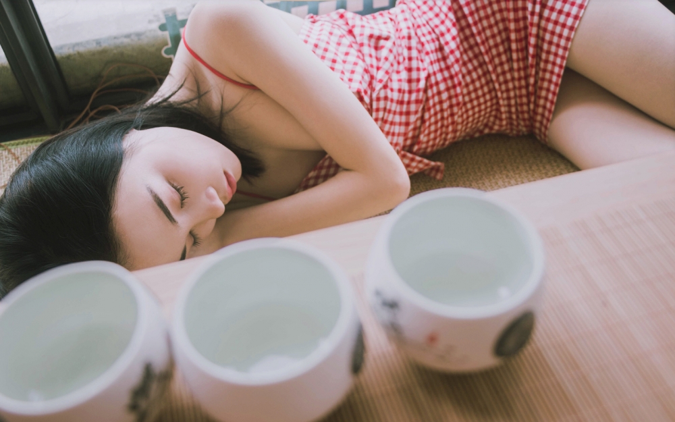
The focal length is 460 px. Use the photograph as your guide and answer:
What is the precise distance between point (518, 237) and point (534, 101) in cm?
71

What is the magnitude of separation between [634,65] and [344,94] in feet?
1.58

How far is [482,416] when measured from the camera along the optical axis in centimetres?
29

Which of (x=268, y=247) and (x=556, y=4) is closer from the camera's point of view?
(x=268, y=247)

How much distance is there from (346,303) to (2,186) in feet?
3.56

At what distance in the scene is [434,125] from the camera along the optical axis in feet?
2.90

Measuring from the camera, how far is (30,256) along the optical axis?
539mm

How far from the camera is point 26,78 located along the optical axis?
1.12 meters

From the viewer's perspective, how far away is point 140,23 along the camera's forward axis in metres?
1.26

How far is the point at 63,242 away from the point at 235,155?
0.94ft

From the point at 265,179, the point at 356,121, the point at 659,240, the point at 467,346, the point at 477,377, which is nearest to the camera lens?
the point at 467,346

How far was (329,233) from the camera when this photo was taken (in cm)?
41

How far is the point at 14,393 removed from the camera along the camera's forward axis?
27 centimetres

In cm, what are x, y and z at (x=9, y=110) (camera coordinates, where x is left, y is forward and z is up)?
(90, 125, 28)

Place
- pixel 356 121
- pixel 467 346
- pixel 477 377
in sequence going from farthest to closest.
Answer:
pixel 356 121
pixel 477 377
pixel 467 346

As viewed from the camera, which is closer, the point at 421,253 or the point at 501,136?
the point at 421,253

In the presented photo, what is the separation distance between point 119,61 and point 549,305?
1295 mm

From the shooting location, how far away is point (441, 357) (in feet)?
0.85

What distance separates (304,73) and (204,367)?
54cm

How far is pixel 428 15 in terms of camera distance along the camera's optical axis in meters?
0.90

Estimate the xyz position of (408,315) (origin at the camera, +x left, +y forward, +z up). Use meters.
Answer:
(-0.04, 0.25, -0.06)

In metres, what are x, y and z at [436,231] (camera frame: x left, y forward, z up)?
(-0.07, 0.33, -0.01)
